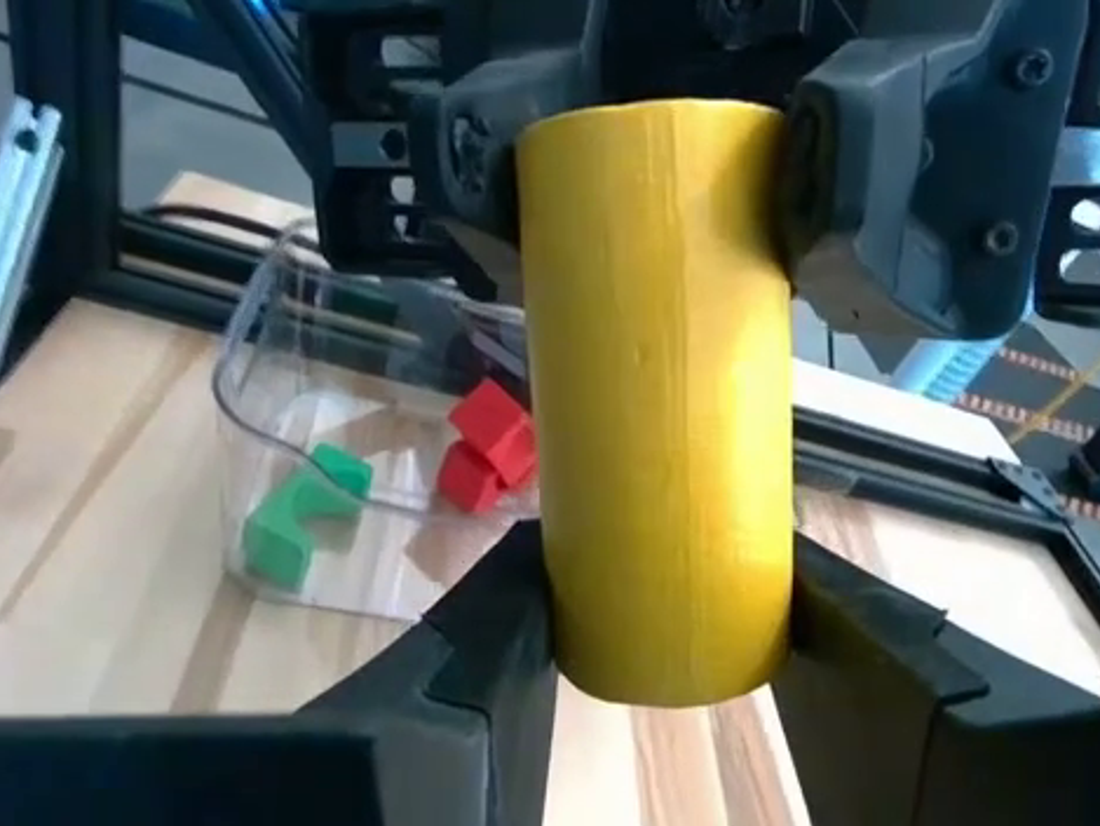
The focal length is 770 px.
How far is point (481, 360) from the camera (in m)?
0.475
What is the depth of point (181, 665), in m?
0.300
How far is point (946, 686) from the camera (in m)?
0.062
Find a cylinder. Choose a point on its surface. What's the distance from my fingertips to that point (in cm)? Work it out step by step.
Where the fingertips would meet: pixel (664, 556), depth ≈ 10.9 cm
Cylinder: pixel (669, 378), depth ≈ 7.5 cm
Forward = object depth − fingertip depth = 7.5 − 10.9 = -3.4 cm
Right of the fingertips ≈ -0.3 cm
Down from the fingertips ≈ -2.3 cm
Distance = √(forward² + right² + down²) = √((-3.4)² + (-0.3)² + (-2.3)²) = 4.1 cm
